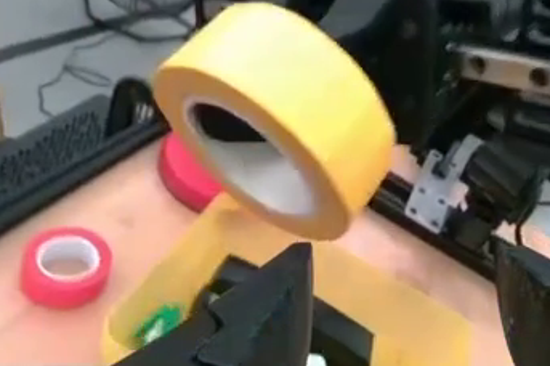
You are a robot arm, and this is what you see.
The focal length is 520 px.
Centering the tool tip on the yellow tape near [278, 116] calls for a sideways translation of 3 cm to the left.
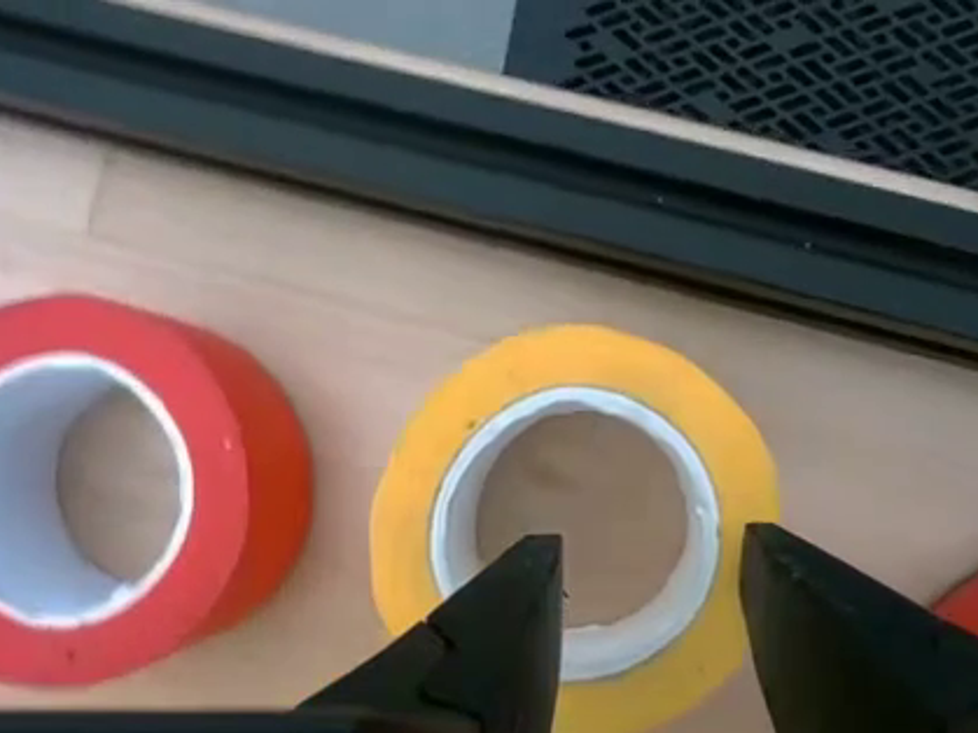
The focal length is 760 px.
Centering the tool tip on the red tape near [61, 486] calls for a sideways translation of 11 cm to the left.
